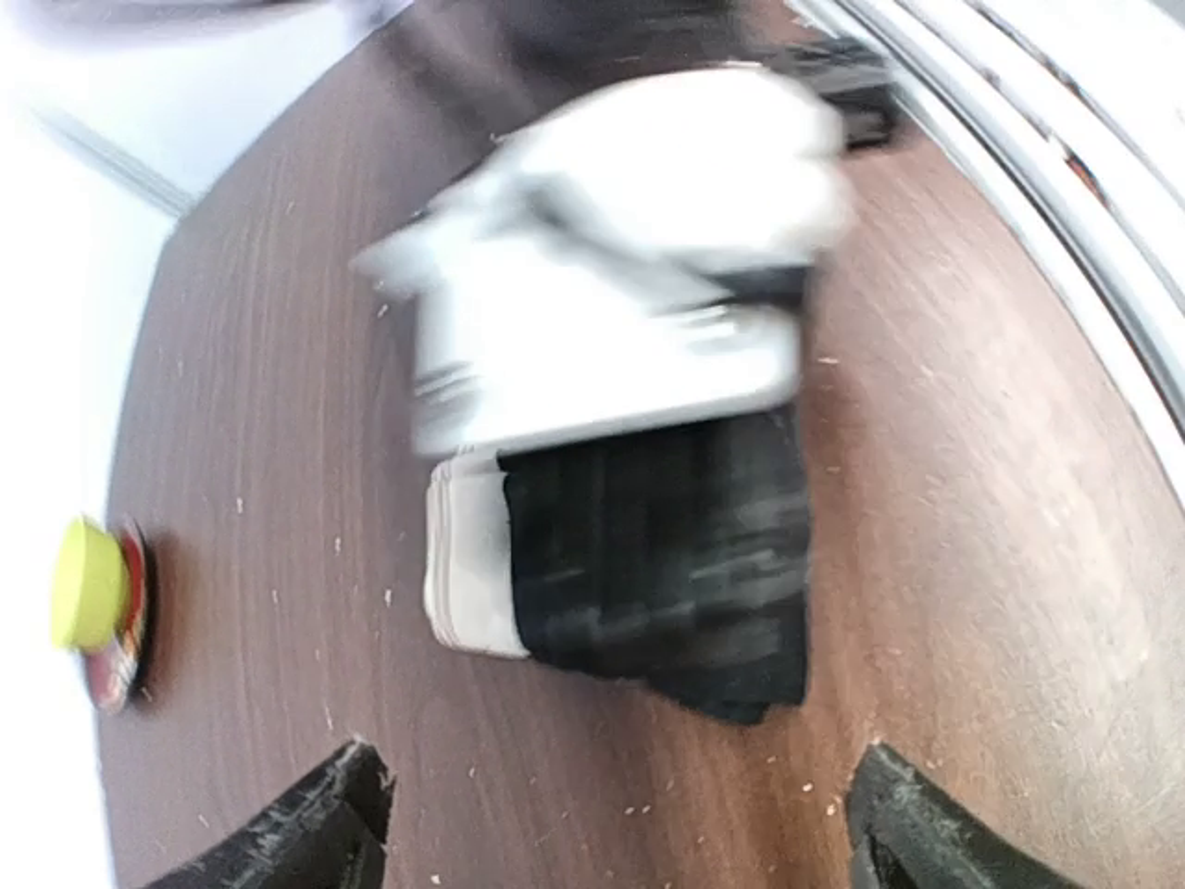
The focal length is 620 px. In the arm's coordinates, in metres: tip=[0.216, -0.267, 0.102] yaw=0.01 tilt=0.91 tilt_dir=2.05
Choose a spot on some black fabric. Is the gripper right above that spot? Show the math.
Black fabric: at (660, 545)
Going straight down, the gripper lands at: (772, 738)
Offset right in the picture ≈ 0.025 m (as if seen from straight overhead; perspective puts the point's pixel left of the landing spot)
Offset up in the picture ≈ 0.032 m
Picture right, in the arm's axes = (cos(yaw), sin(yaw)) = (cos(0.01), sin(0.01)) = (1.000, 0.010)
Picture up, in the arm's axes = (-sin(yaw), cos(yaw)) = (-0.010, 1.000)
Move = offset right * picture right + offset up * picture up = 0.025 * (1.000, 0.010) + 0.032 * (-0.010, 1.000) = (0.025, 0.032) m
Goal = tip + move = (0.216, -0.267) + (0.025, 0.032) = (0.241, -0.235) m
Length of the move = sqrt(0.025^2 + 0.032^2) = 0.041 m
Lined up (within 0.02 m)? 0.041 >= 0.02, so no
